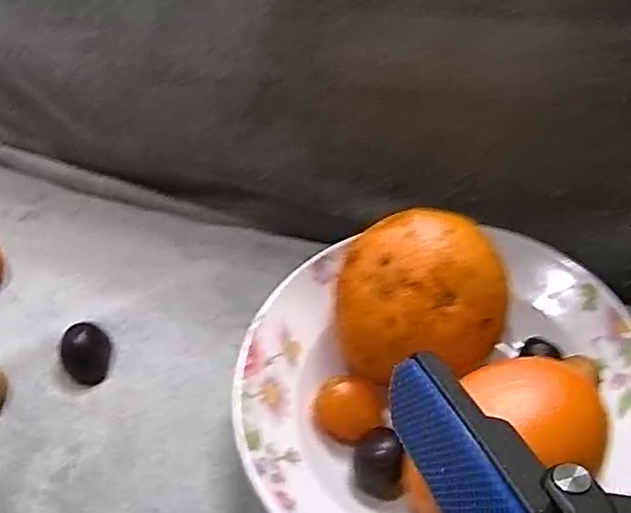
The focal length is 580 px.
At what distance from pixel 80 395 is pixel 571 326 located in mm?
225

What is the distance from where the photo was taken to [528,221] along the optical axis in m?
0.28

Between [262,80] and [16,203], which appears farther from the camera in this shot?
[16,203]

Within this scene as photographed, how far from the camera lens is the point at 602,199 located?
259 mm

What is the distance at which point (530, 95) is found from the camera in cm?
23.5

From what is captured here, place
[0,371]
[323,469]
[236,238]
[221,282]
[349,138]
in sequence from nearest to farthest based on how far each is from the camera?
[323,469], [0,371], [349,138], [221,282], [236,238]

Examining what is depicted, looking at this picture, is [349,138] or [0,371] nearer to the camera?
[0,371]

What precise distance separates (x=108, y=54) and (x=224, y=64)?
6.8 cm

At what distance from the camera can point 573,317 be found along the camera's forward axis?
0.25 meters

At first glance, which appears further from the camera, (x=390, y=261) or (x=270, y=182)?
(x=270, y=182)

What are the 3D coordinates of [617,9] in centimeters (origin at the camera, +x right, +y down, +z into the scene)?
(13.2, -9.2, 20.0)

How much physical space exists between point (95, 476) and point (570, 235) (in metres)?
0.25

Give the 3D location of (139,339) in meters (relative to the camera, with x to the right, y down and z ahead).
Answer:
(-0.082, 0.040, 0.263)

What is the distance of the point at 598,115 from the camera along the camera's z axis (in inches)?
9.13

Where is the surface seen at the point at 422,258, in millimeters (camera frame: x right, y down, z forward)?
(40, 1, 214)

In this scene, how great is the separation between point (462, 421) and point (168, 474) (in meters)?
0.15

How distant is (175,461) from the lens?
220 millimetres

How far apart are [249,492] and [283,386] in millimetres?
45

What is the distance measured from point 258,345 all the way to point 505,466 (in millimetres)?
154

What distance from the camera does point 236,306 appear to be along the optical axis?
0.918 feet

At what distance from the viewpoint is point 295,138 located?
0.28 meters

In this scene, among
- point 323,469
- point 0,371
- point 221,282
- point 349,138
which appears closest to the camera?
point 323,469

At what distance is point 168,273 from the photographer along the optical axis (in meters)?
0.29
